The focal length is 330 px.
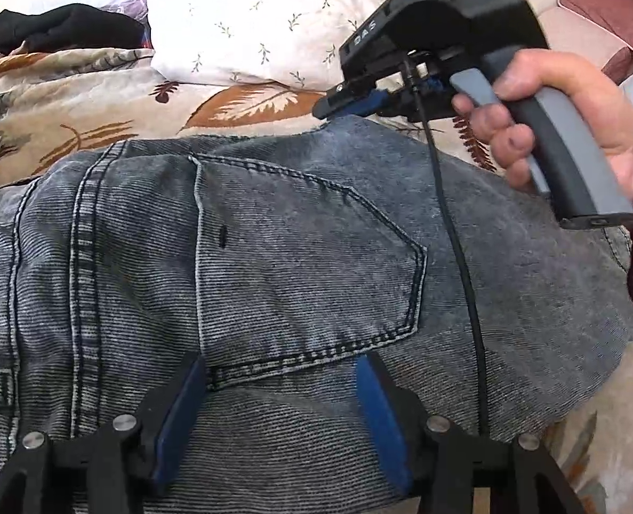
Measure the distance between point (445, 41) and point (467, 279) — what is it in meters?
0.13

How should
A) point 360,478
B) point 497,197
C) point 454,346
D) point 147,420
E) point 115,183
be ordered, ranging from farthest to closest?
point 497,197
point 454,346
point 115,183
point 360,478
point 147,420

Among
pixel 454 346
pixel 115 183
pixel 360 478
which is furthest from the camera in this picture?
pixel 454 346

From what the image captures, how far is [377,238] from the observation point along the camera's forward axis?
17.4 cm

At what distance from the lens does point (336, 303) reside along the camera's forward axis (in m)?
0.14

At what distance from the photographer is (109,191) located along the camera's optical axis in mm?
109

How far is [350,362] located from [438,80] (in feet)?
0.55

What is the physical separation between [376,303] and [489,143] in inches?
4.10

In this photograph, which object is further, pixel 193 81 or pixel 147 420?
pixel 193 81

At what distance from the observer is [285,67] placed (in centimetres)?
31.4

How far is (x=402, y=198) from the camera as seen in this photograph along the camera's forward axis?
19.9 centimetres

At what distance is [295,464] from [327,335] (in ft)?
0.17

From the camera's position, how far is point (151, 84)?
31.2 cm

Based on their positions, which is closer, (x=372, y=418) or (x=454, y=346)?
(x=372, y=418)

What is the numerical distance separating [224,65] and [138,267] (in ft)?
0.95

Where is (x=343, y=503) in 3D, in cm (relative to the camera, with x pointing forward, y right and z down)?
(8.3, 1.1, 7.8)

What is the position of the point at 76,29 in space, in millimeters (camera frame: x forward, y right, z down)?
(261, -297, -308)

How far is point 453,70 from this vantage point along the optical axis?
0.505 feet

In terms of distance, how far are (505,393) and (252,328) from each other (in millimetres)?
123

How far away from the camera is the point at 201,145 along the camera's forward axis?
169mm

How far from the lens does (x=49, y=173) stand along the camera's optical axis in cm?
11.0

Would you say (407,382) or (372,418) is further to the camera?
(407,382)

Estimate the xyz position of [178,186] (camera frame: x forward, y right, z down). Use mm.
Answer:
(129, -58, -31)
